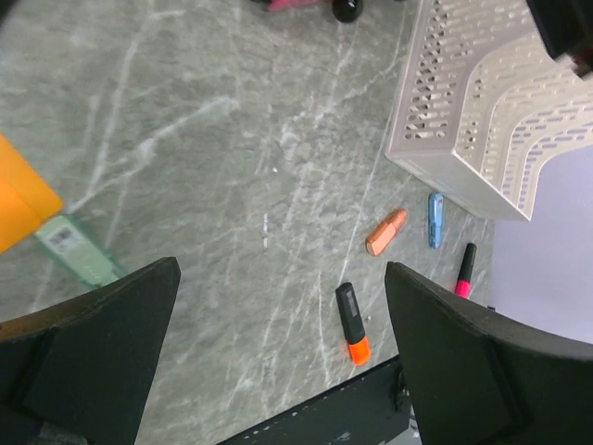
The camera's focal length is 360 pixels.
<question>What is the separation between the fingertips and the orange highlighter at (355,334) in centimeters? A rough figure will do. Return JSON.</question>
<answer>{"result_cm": 31}</answer>
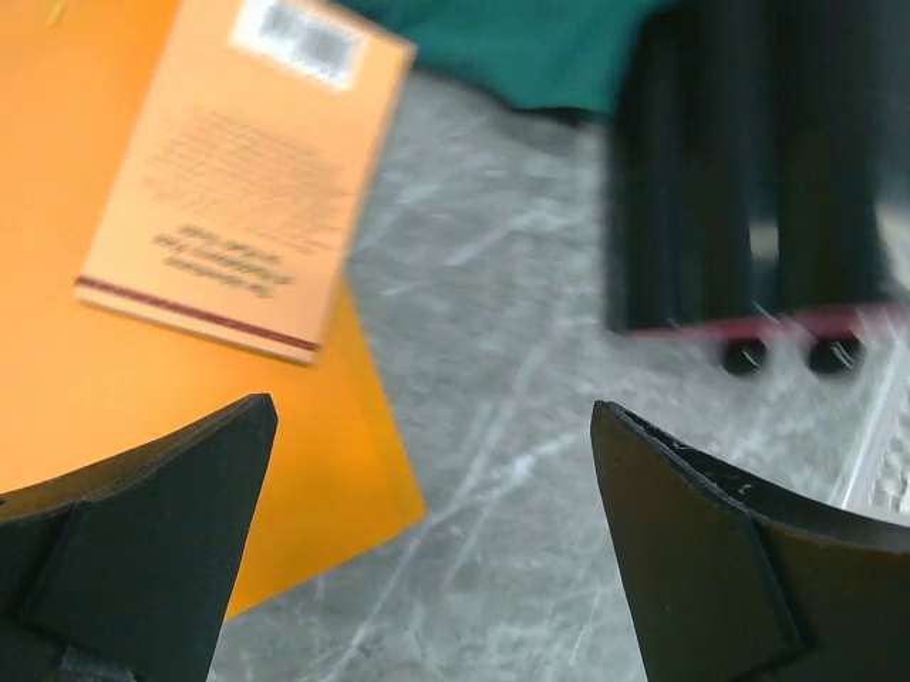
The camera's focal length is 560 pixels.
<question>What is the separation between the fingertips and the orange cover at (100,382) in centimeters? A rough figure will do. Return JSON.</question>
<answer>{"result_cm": 19}</answer>
